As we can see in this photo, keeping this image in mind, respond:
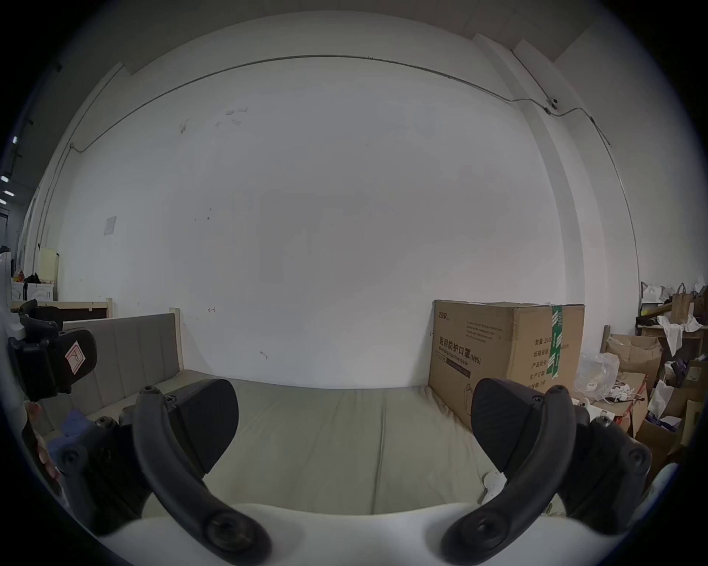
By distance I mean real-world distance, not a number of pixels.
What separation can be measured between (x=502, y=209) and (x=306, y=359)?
1.566 m

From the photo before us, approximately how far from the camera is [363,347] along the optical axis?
3.501ft

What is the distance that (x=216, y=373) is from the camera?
98.9 centimetres

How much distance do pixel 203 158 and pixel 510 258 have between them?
7.272ft

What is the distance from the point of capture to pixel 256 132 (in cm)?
108.6

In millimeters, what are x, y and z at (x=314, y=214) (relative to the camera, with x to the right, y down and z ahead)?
(-215, -375, 1085)

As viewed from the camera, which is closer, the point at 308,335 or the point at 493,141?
the point at 308,335

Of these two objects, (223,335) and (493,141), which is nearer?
(223,335)

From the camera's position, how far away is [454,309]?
899mm

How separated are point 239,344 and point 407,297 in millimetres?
962

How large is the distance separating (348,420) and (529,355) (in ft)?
2.324

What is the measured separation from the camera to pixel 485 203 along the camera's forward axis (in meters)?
1.143

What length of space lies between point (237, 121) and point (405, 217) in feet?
4.660

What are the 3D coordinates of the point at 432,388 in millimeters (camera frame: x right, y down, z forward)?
(433, 581, 1011)

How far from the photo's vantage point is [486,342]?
63.2cm

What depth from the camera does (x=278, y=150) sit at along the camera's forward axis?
1.089 metres

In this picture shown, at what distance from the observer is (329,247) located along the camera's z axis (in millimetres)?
1082

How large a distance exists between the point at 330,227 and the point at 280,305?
489mm

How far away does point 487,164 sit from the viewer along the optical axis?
45.52 inches

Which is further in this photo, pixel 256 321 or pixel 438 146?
pixel 438 146

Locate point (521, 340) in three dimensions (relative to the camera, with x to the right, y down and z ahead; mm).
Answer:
(524, 178, 502)
